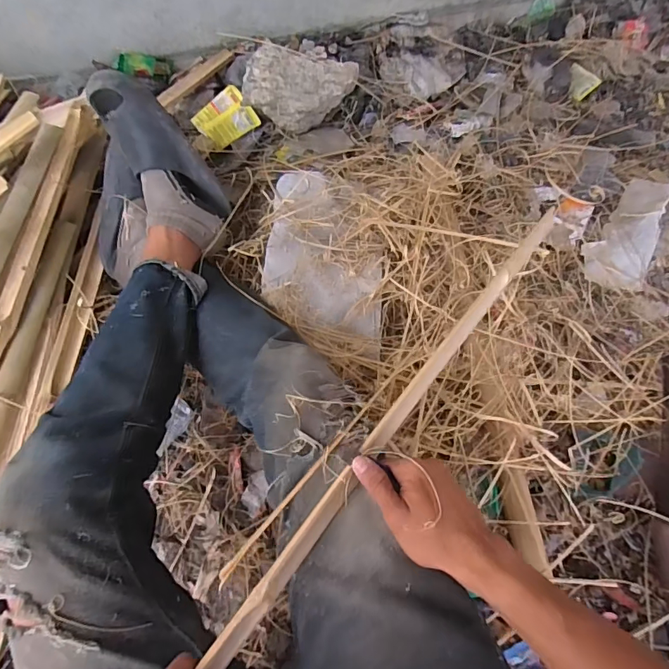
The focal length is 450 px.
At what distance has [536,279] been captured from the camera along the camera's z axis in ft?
2.64

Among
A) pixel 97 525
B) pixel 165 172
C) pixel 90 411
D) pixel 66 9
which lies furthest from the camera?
pixel 66 9

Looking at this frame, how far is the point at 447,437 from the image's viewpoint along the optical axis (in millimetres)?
672

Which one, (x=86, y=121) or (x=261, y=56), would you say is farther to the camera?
(x=261, y=56)

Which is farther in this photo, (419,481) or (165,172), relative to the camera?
(165,172)

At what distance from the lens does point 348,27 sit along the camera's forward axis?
41.56 inches

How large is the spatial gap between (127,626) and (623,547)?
672mm

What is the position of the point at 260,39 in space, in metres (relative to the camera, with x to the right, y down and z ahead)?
(-0.164, -0.657, 1.001)

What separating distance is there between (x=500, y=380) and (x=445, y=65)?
80.5 centimetres

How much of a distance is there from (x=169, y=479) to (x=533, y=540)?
0.53m

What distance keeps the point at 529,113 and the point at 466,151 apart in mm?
198

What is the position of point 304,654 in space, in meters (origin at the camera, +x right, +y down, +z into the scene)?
(-0.027, 0.290, 0.407)

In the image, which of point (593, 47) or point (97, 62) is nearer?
point (97, 62)

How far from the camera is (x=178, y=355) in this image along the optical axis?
602 mm

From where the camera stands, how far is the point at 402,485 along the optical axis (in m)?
0.42

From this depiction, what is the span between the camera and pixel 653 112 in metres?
1.04

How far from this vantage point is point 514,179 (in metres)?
0.90

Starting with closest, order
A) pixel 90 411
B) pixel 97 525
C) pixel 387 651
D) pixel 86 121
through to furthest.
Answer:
1. pixel 387 651
2. pixel 97 525
3. pixel 90 411
4. pixel 86 121

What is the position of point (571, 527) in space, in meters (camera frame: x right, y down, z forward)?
(0.354, 0.288, 0.671)

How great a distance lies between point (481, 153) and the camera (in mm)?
939

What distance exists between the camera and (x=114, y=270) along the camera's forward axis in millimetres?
785

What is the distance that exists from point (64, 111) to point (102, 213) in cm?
17.8

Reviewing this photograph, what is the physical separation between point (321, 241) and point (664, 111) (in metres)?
0.90
